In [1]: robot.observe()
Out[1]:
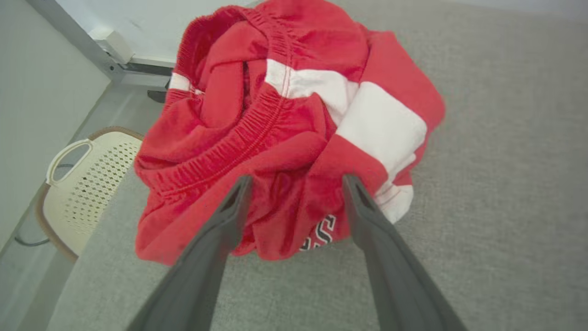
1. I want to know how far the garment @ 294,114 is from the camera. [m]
0.135 m
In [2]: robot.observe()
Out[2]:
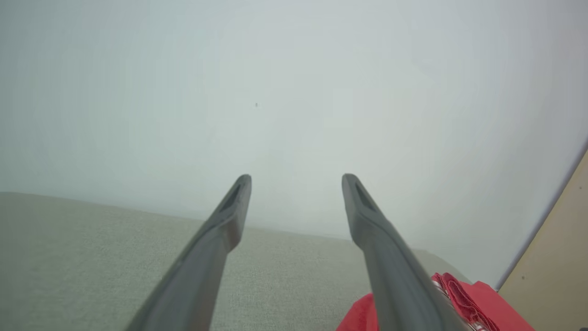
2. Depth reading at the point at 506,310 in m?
0.426 m
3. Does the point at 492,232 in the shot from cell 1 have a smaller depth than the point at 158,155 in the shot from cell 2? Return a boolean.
True
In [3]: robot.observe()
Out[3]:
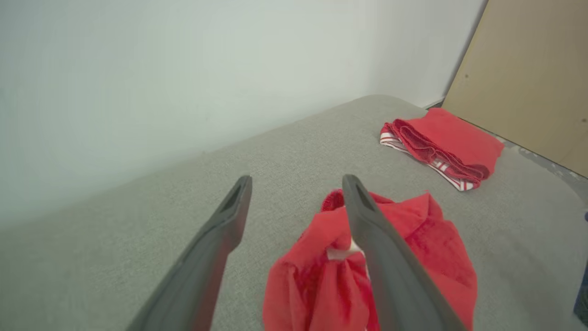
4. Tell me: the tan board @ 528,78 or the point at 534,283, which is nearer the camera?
The point at 534,283
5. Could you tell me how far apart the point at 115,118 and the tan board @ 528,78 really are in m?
1.563 m
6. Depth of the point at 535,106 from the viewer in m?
0.984 m
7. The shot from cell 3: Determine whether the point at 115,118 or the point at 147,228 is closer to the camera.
The point at 147,228
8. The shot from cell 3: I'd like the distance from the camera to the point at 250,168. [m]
0.345 m
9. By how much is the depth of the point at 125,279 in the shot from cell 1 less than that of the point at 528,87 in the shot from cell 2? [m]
0.600 m
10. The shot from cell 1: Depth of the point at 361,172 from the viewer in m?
0.109 m
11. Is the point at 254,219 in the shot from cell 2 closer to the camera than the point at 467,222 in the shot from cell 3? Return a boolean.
False
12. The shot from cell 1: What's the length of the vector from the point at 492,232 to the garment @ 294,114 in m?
0.139 m
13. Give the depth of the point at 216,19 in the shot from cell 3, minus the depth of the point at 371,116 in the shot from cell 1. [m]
0.292 m
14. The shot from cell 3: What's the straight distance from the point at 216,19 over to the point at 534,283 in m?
0.618 m
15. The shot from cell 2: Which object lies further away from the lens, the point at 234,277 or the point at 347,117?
The point at 347,117
